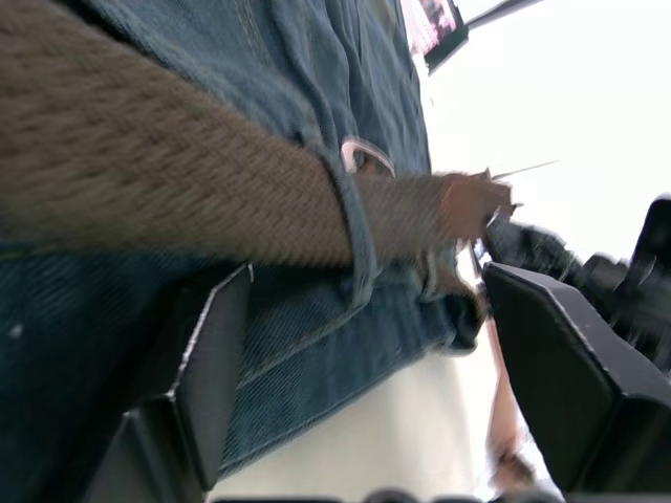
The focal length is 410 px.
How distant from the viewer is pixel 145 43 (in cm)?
7.7

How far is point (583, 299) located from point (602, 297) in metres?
0.134

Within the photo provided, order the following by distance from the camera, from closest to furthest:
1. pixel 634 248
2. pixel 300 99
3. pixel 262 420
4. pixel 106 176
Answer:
pixel 106 176 → pixel 262 420 → pixel 300 99 → pixel 634 248

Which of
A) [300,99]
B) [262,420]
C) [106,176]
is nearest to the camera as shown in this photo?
[106,176]

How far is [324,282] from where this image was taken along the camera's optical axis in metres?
0.118

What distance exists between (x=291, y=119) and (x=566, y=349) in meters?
0.105

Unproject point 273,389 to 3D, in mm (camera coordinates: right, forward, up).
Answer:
(-16, 107, -35)

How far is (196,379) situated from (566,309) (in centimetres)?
6.1

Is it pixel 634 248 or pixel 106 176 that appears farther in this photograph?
pixel 634 248

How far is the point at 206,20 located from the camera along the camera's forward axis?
0.367 ft

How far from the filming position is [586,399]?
0.062 m

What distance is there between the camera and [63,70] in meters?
0.058

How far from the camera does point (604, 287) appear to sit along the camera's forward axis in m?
0.184

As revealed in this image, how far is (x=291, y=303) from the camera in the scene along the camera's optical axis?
112 millimetres

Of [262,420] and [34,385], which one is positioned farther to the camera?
[262,420]

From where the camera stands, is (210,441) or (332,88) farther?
(332,88)

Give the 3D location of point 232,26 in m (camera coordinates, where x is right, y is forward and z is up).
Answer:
(-0.031, 0.123, 0.068)

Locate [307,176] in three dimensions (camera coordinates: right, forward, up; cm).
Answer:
(-0.6, 9.8, 1.8)

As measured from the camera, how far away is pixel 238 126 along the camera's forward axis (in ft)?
0.264

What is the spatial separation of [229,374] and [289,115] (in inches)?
3.57

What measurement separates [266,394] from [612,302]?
0.162 meters

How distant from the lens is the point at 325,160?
105 millimetres

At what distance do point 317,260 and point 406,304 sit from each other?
0.108 metres
